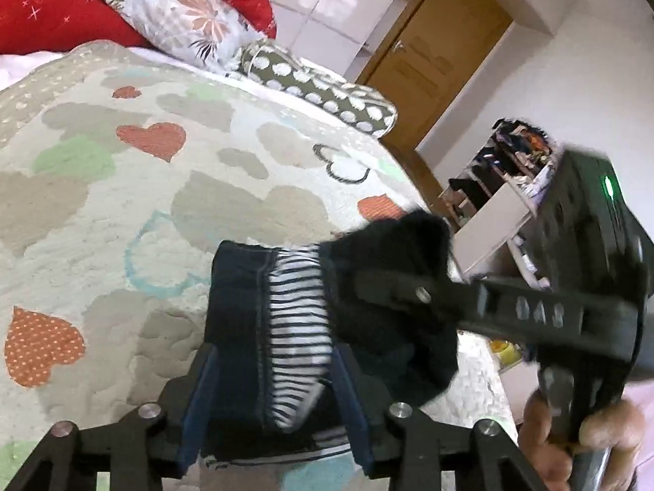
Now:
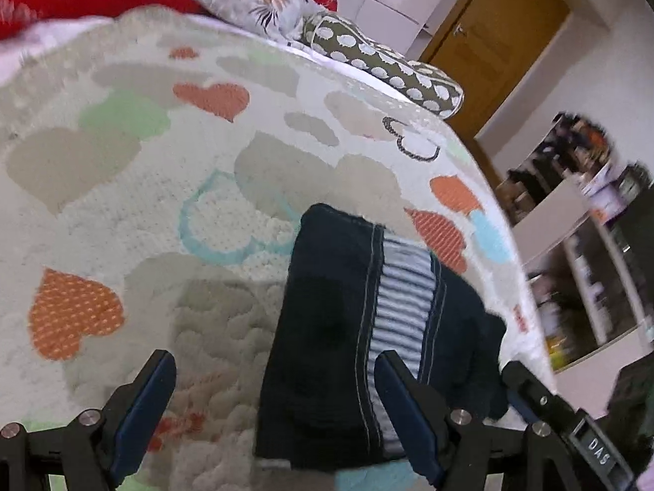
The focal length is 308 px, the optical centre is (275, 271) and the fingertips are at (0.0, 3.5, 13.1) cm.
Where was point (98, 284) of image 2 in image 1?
[61, 319]
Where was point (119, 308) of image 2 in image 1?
[80, 340]
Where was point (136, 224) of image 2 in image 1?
[89, 265]
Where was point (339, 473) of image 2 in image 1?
[281, 469]
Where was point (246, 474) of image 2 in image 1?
[200, 476]
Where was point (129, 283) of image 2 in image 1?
[87, 318]
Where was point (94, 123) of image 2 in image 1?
[47, 168]
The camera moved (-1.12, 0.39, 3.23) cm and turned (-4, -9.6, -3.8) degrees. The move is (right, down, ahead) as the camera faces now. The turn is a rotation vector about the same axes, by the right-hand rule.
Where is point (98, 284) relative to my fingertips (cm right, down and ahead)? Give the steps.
Match in image 1: (61, 319)
Lens distortion: too large to triangulate
Depth ≈ 15.8 cm
Right of the camera ≈ -10.3 cm
Down from the camera ≈ 0.8 cm
Offset = (right, down, depth) − fingertips = (-10.3, 0.8, 15.8) − (0.0, 3.5, 13.1) = (-10.3, -2.7, 2.7) cm
If I closed now, would that point be between the fingertips? no
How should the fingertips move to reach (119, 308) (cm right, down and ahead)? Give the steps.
Match in image 1: (80, 340)
Lens distortion: too large to triangulate
Depth ≈ 15.6 cm
Right of the camera ≈ -8.8 cm
Down from the camera ≈ 2.1 cm
Offset = (right, down, depth) − fingertips = (-8.8, 2.1, 15.6) − (0.0, 3.5, 13.1) = (-8.8, -1.4, 2.5) cm
If I closed now, would that point be between the fingertips? no
